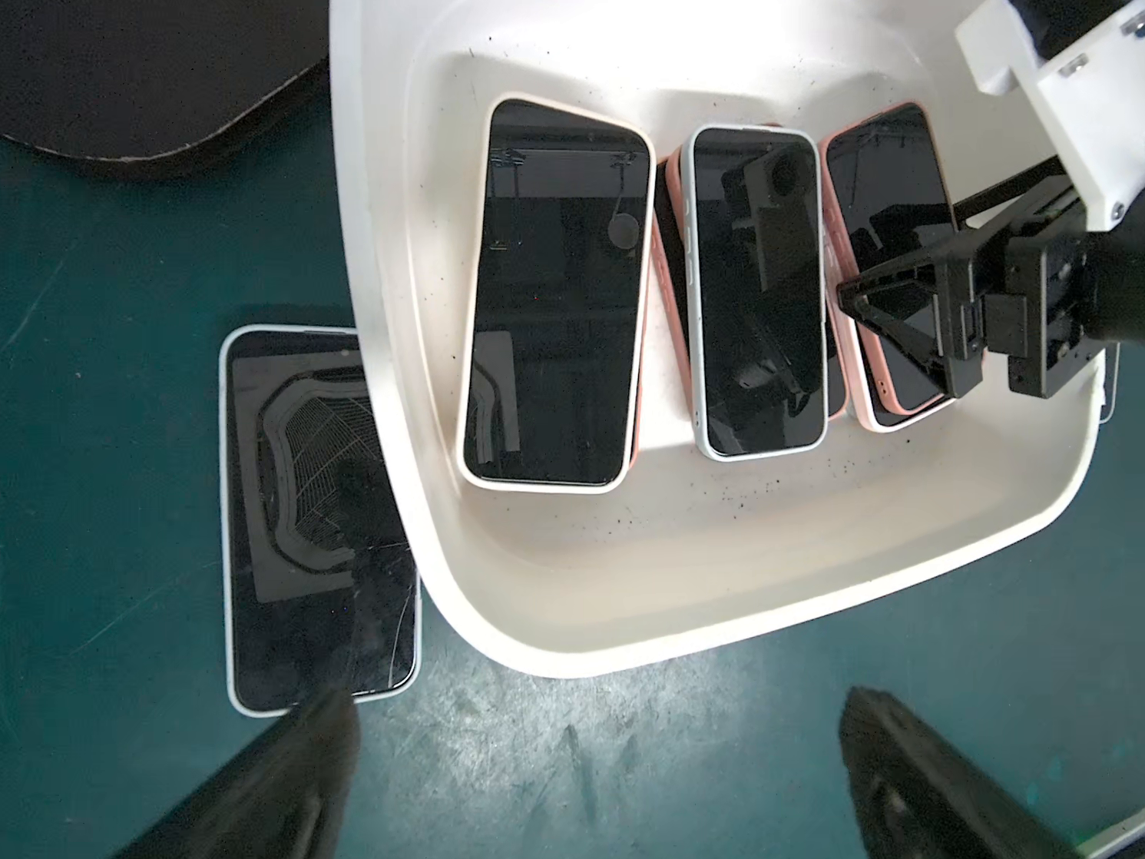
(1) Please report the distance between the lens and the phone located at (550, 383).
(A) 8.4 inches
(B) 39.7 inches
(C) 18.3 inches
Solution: (A)
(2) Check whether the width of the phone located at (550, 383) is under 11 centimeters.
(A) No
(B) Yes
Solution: (B)
